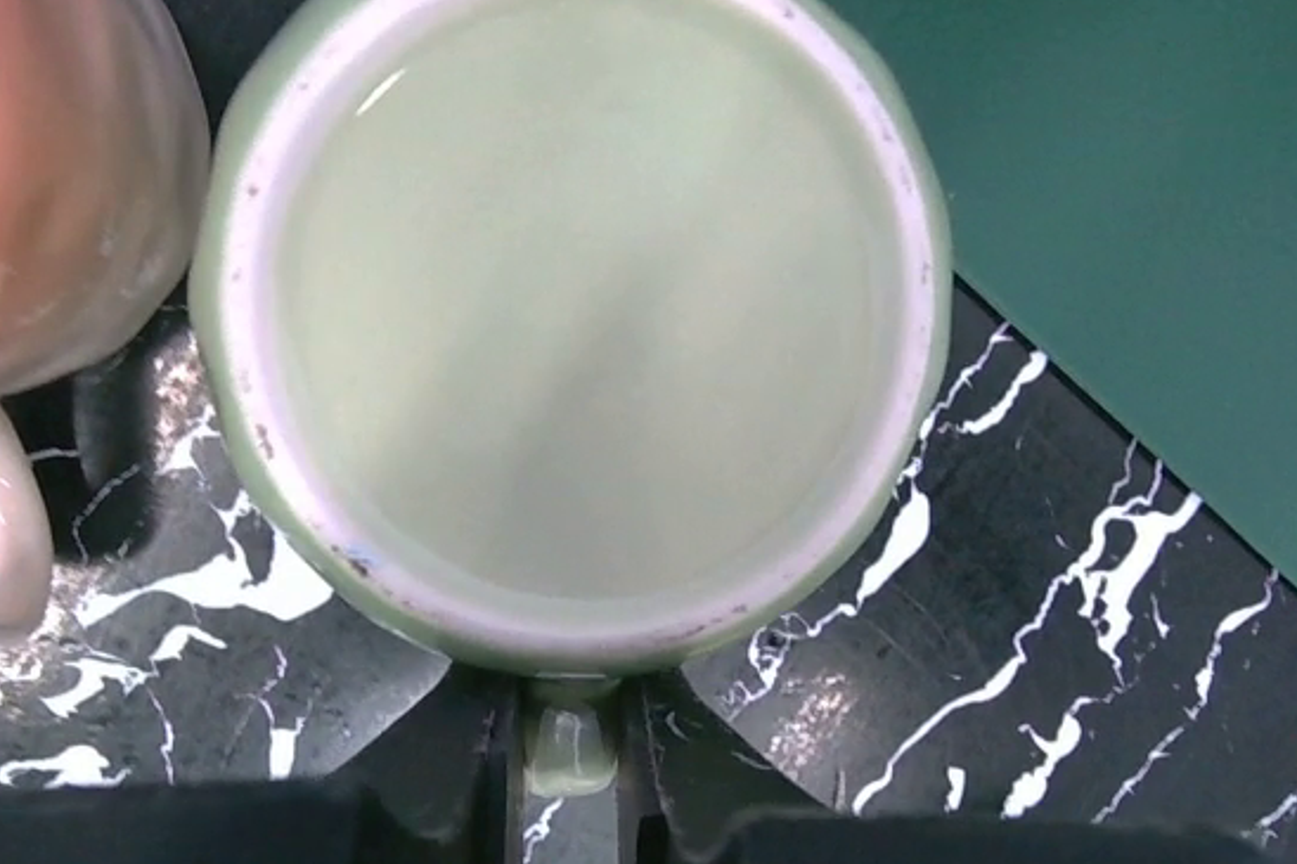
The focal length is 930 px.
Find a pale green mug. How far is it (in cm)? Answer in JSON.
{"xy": [571, 278], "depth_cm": 8.7}
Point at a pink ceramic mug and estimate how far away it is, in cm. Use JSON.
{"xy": [24, 138], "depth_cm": 9.3}
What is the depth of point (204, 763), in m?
0.187
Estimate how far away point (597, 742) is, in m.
0.108
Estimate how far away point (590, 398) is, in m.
0.089
